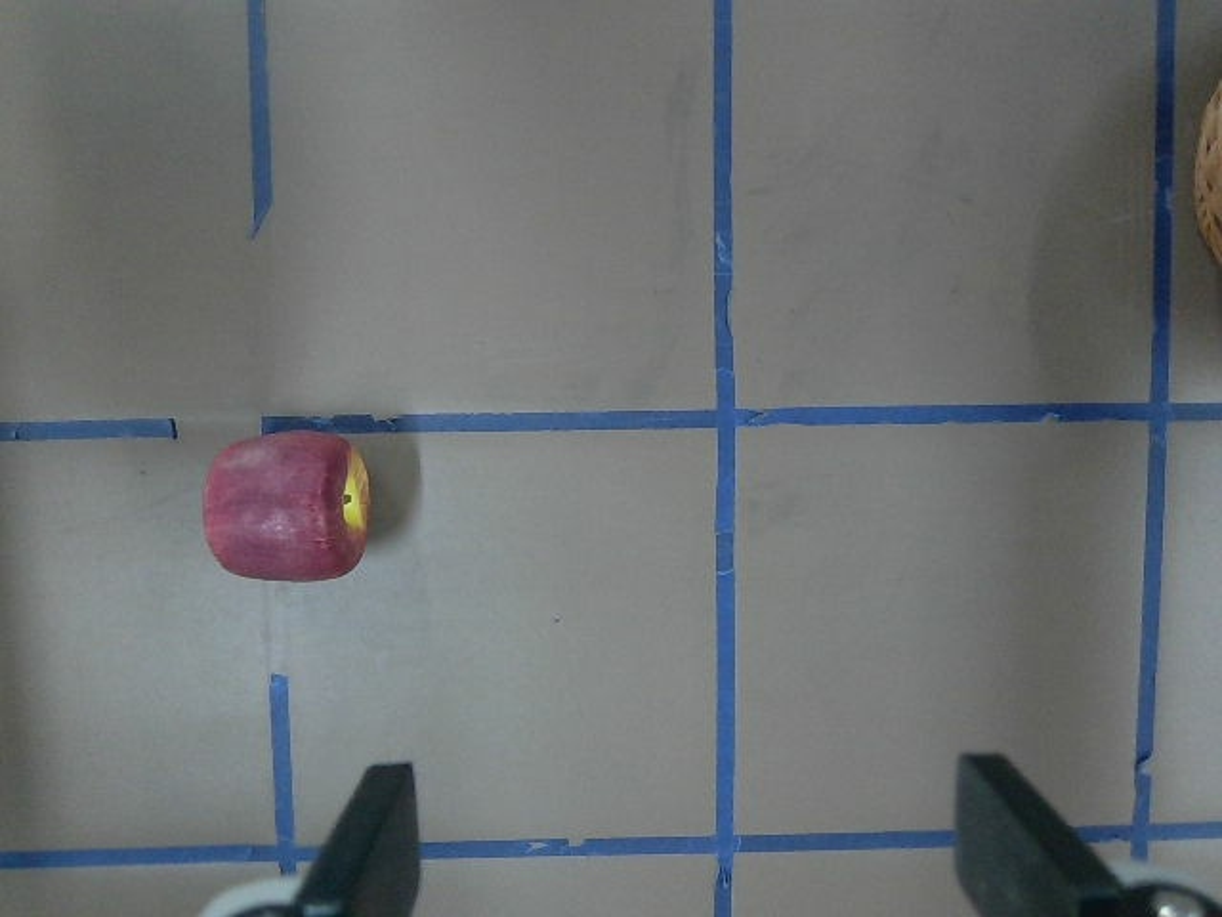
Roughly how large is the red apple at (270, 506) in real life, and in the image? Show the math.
True size ≈ 7.6 cm
Opposite edges: (203, 506), (367, 506)
Size in the image = 367 − 203 = 164 px
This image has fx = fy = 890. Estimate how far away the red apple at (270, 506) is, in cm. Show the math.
Depth = focal length × true size / size in the image = 890 × 7.6 / 164 = 41.2 cm
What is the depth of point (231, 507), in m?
0.411
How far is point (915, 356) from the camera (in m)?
0.476
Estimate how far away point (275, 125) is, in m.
0.462
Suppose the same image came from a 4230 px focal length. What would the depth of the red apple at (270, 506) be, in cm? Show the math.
Depth = focal length × true size / size in the image = 4230 × 7.6 / 164 = 196.0 cm
